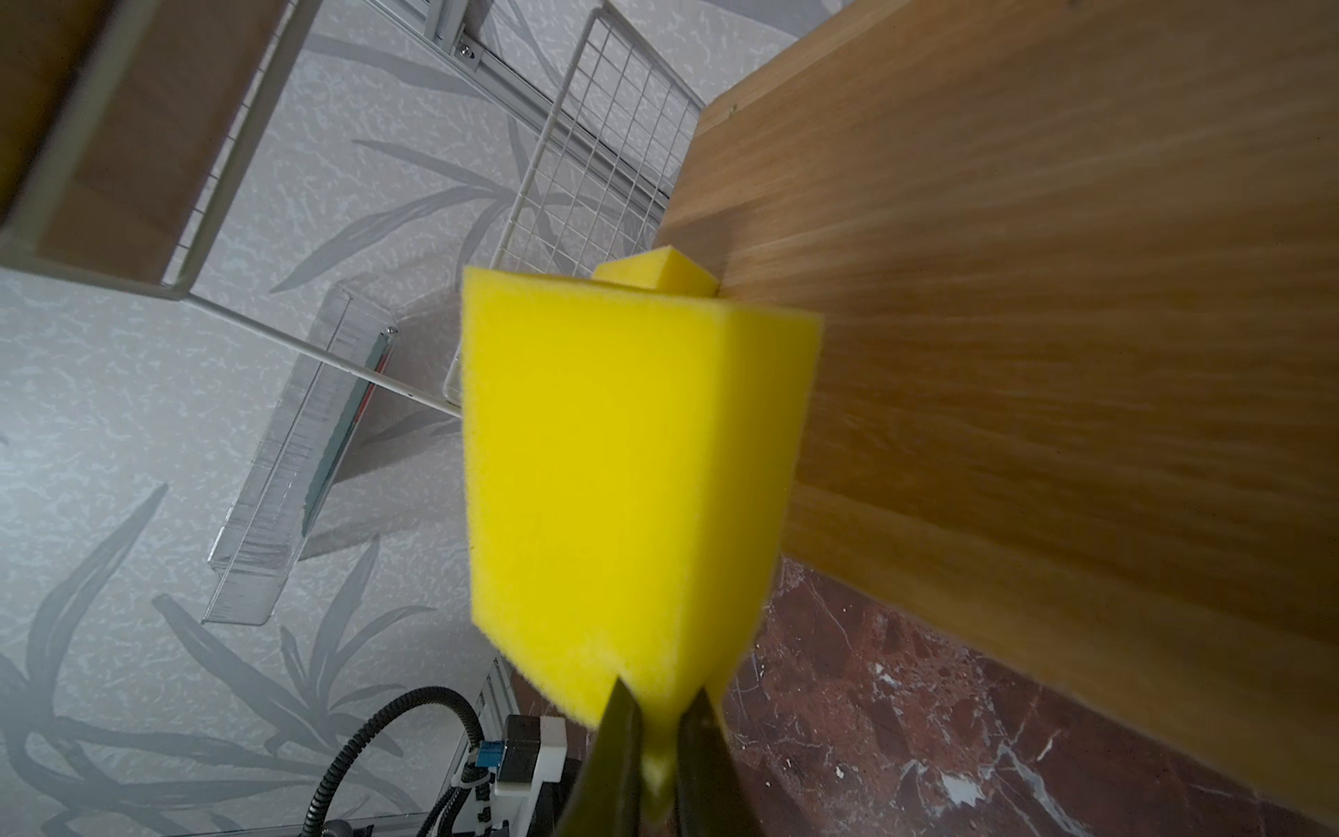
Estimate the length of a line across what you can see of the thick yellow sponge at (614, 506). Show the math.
Real size ~ 8.0 cm
Endpoints: (583, 722), (645, 291)
Size in the image = sqrt((645 - 583)**2 + (722 - 291)**2) = 435 px
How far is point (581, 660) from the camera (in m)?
0.093
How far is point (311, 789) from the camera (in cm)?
70.3
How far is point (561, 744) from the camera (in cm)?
34.7
